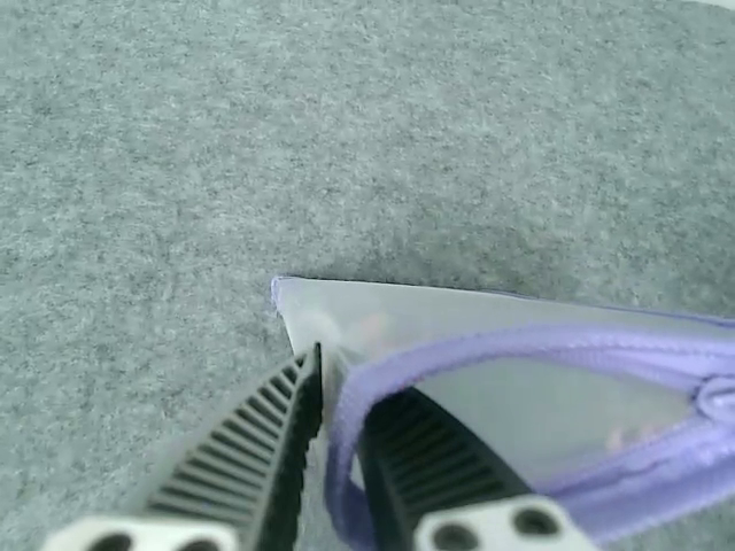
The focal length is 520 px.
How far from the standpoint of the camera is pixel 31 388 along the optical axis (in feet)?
0.858

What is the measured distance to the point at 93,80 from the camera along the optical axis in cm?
32.1

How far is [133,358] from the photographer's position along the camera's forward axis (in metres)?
0.274

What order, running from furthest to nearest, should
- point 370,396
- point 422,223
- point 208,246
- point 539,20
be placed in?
1. point 539,20
2. point 422,223
3. point 208,246
4. point 370,396

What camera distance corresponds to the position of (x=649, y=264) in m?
0.344

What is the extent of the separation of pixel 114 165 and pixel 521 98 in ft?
0.900

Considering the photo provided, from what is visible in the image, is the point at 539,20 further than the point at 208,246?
Yes

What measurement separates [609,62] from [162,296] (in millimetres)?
361

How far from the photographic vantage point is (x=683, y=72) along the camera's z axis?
15.92 inches

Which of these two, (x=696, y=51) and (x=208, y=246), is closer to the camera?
(x=208, y=246)

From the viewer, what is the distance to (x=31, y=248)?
28.3cm

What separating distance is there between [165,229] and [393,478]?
0.814 ft

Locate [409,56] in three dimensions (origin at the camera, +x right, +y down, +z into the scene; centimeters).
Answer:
(3.1, -15.4, 36.6)

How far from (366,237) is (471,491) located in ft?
0.791

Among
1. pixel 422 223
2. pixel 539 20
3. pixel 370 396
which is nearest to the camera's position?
pixel 370 396

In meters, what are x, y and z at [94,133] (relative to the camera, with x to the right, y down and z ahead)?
(-0.161, -0.084, 0.310)

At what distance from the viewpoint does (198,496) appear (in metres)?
0.083

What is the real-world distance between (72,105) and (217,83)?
8.6 cm

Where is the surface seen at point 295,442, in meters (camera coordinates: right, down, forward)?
(-0.014, 0.033, 0.103)

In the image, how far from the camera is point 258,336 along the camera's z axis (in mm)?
288

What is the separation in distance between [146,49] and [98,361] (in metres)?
0.199

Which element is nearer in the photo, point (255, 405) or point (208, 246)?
point (255, 405)

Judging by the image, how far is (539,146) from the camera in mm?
360
